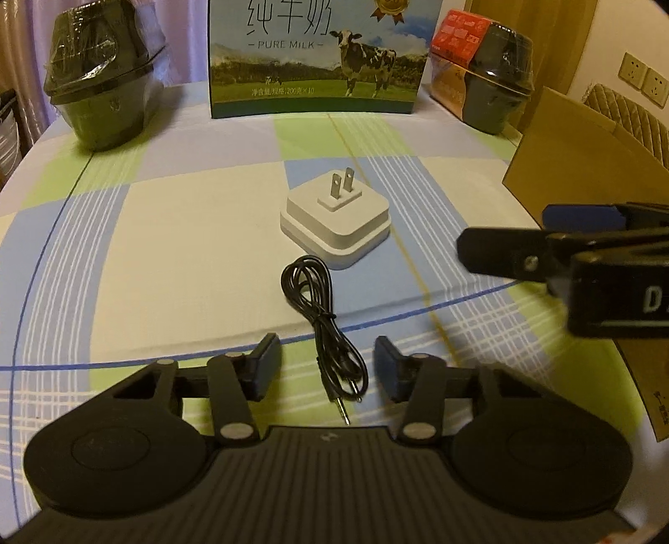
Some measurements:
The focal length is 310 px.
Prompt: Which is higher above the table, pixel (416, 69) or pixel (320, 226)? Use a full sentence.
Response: The one that's higher is pixel (416, 69).

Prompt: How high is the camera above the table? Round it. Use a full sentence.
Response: The lens's height over the table is 16 centimetres.

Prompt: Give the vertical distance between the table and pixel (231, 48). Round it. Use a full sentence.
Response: Relative to the table, the height of pixel (231, 48) is 9 centimetres.

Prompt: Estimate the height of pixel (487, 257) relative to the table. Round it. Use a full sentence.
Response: Relative to the table, the height of pixel (487, 257) is 8 centimetres.

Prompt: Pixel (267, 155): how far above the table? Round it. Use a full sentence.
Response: Measured up from the table, pixel (267, 155) is at 0 centimetres.

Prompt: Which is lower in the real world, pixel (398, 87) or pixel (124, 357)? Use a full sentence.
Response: Of pixel (398, 87) and pixel (124, 357), pixel (124, 357) is lower.

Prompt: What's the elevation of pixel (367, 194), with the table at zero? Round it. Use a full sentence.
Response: Pixel (367, 194) is 3 centimetres above the table.

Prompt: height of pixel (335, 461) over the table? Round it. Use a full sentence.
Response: Measured up from the table, pixel (335, 461) is at 9 centimetres.

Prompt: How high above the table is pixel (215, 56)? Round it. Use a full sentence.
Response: Pixel (215, 56) is 8 centimetres above the table.

